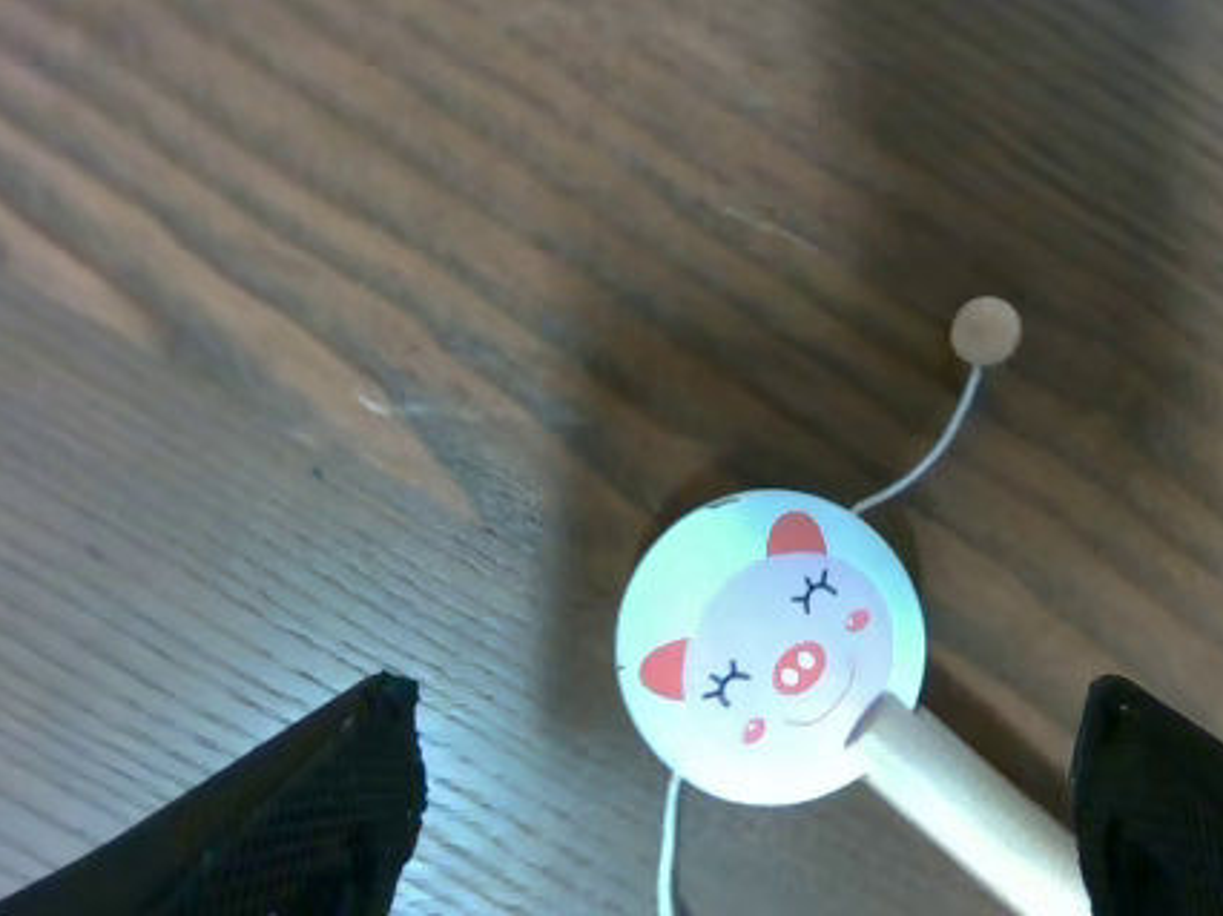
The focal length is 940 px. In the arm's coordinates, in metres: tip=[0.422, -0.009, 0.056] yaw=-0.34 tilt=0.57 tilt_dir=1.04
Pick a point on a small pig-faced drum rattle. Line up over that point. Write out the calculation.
Small pig-faced drum rattle: pixel (770, 644)
Where the gripper would land: (687, 646)
Offset right in the picture ≈ 0.014 m
Offset up in the picture ≈ 0.000 m
Picture right, in the arm's axes = (cos(yaw), sin(yaw)) = (cos(-0.34), sin(-0.34)) = (0.943, -0.333)
Picture up, in the arm's axes = (-sin(yaw), cos(yaw)) = (0.333, 0.943)
Move = offset right · picture right + offset up · picture up = 0.014 · (0.943, -0.333) + 0.000 · (0.333, 0.943) = (0.013, -0.005) m
Target = tip + move = (0.422, -0.009) + (0.013, -0.005) = (0.435, -0.014) m
Length of the move = √(0.013² + (-0.005)²) = 0.014 m
Already lined up (within 0.02 m)? 0.014 < 0.02, so yes
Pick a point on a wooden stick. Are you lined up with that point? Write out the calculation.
Wooden stick: pixel (974, 808)
Where the gripper would land: (687, 646)
Offset right in the picture ≈ 0.048 m
Offset up in the picture ≈ -0.027 m
Picture right, in the arm's axes = (cos(yaw), sin(yaw)) = (cos(-0.34), sin(-0.34)) = (0.943, -0.333)
Picture up, in the arm's axes = (-sin(yaw), cos(yaw)) = (0.333, 0.943)
Move = offset right · picture right + offset up · picture up = 0.048 · (0.943, -0.333) + (-0.027) · (0.333, 0.943) = (0.036, -0.041) m
Target = tip + move = (0.422, -0.009) + (0.036, -0.041) = (0.458, -0.050) m
Length of the move = √(0.036² + (-0.041)²) = 0.055 m
Lined up (within 0.02 m)? 0.055 ≥ 0.02, so no
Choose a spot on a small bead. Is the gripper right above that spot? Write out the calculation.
Small bead: pixel (986, 328)
Where the gripper would land: (687, 646)
Offset right in the picture ≈ 0.053 m
Offset up in the picture ≈ 0.054 m
Picture right, in the arm's axes = (cos(yaw), sin(yaw)) = (cos(-0.34), sin(-0.34)) = (0.943, -0.333)
Picture up, in the arm's axes = (-sin(yaw), cos(yaw)) = (0.333, 0.943)
Move = offset right · picture right + offset up · picture up = 0.053 · (0.943, -0.333) + 0.054 · (0.333, 0.943) = (0.068, 0.033) m
Target = tip + move = (0.422, -0.009) + (0.068, 0.033) = (0.490, 0.024) m
Length of the move = √(0.068² + 0.033²) = 0.076 m
Lined up (within 0.02 m)? 0.076 ≥ 0.02, so no
